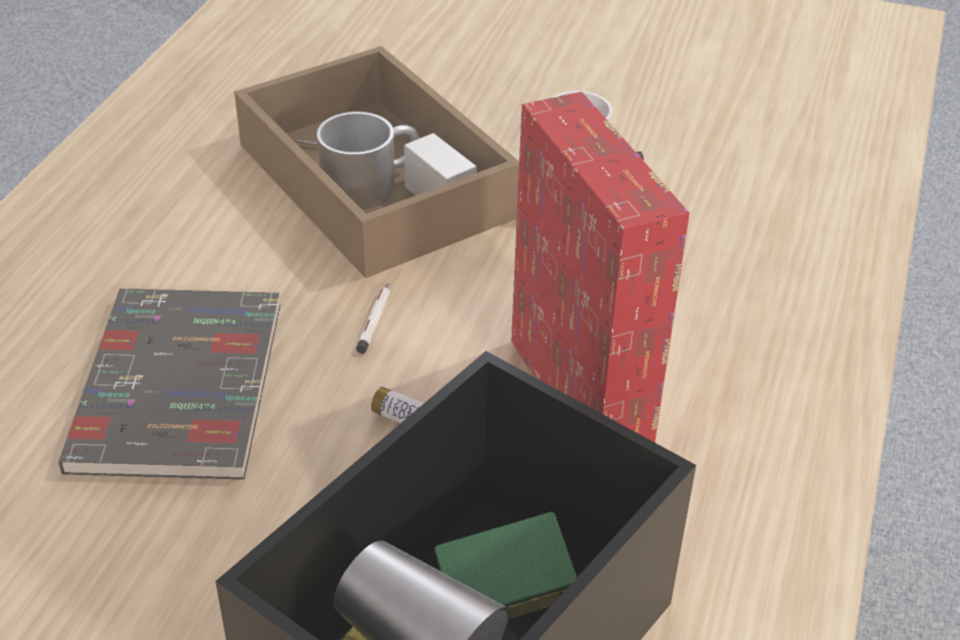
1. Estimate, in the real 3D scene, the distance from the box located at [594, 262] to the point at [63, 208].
70 centimeters
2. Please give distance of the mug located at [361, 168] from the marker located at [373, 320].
21 centimeters
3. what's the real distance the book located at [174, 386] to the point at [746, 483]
54 centimeters
